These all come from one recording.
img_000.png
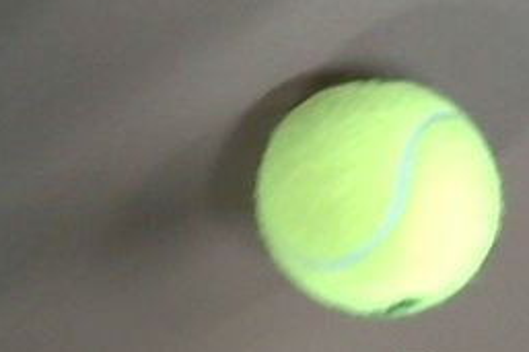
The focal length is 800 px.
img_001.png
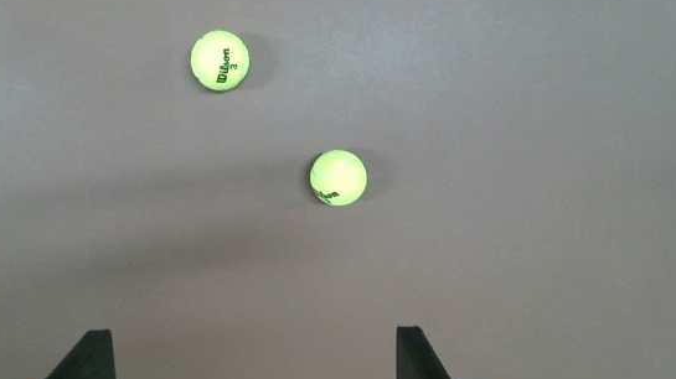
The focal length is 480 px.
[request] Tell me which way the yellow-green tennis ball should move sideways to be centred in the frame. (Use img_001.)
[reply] right
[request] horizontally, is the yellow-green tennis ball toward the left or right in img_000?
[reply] right
